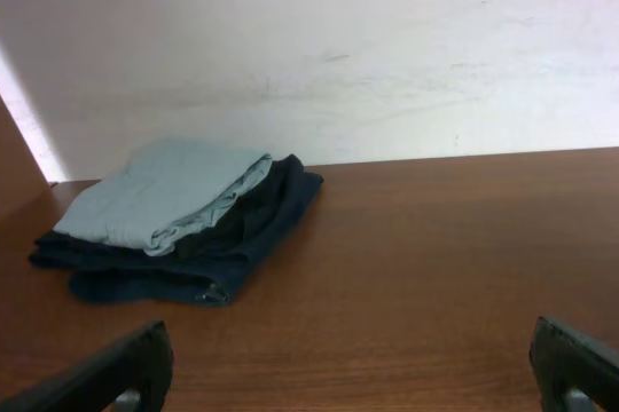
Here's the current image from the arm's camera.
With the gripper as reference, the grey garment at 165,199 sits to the left.
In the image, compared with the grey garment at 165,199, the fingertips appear lower.
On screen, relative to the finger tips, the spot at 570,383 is lower.
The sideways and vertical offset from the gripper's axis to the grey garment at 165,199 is 21 centimeters left and 10 centimeters down.
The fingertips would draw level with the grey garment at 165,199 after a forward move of 30 centimeters.
